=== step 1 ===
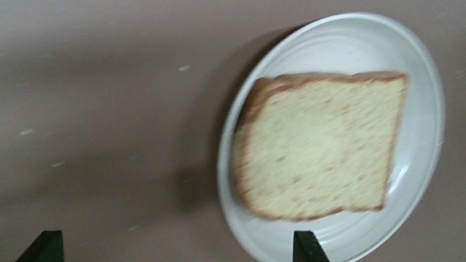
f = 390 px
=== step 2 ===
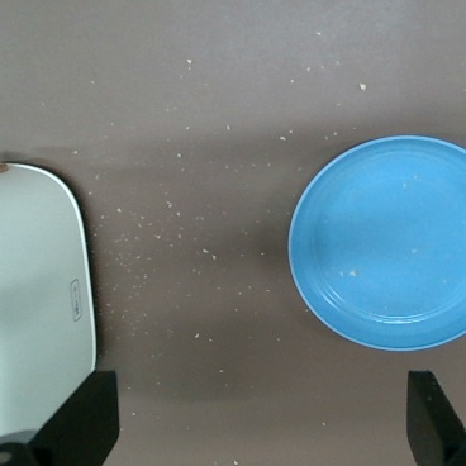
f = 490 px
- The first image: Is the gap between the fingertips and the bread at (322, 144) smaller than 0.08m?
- no
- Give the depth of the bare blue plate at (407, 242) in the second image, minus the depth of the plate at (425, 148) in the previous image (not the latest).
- 0.104m
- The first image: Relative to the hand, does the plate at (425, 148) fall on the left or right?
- right
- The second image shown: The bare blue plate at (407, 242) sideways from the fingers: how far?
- 0.110m right
